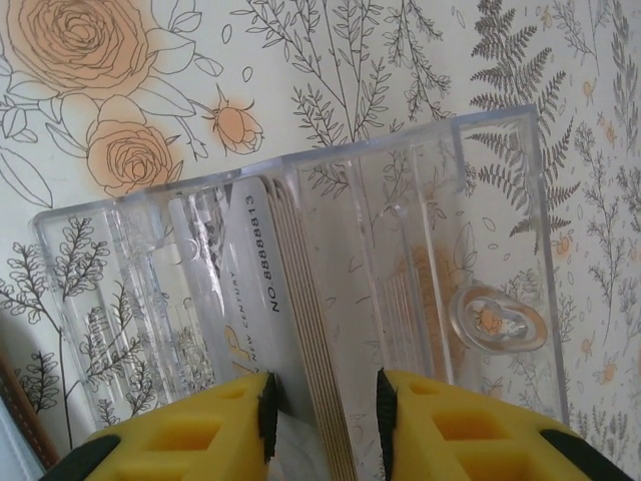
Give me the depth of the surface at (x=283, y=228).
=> In this image, the depth of the surface at (x=283, y=228) is roughly 7.6 cm.
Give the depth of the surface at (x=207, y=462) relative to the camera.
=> Along the camera's viewing axis, the surface at (x=207, y=462) is 5.7 cm out.
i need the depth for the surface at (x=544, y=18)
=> Seen from the camera, the surface at (x=544, y=18) lies at a depth of 23.6 cm.
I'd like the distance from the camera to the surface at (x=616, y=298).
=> The depth at the surface at (x=616, y=298) is 29.4 cm.
